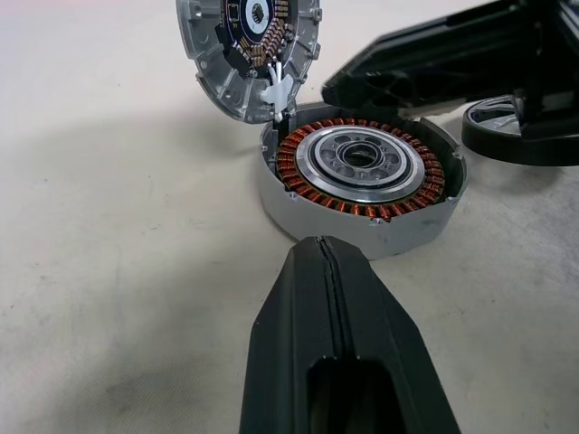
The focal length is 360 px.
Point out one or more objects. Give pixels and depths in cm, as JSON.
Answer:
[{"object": "spoked rotor", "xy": [507, 122], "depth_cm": 20.1}, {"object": "motor housing", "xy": [359, 185], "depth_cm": 15.1}]

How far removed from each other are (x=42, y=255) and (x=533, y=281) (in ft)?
0.67

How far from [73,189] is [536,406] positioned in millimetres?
208

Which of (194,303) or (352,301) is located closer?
(352,301)

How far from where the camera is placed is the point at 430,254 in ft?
0.51

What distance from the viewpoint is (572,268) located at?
15.3cm

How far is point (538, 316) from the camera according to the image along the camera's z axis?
13.5 cm

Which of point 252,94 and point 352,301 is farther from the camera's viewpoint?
point 252,94

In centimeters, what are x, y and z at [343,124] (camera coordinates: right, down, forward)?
(2.9, -4.9, 18.9)

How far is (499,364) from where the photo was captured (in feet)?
0.40

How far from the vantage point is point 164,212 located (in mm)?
166

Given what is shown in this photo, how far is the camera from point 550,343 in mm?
127

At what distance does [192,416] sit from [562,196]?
206mm

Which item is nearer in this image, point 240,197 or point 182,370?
point 182,370

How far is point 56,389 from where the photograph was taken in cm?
10.9

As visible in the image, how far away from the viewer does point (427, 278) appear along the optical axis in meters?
0.15

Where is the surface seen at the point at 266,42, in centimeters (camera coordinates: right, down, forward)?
(-1.0, -8.1, 16.3)

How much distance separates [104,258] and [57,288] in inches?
0.78
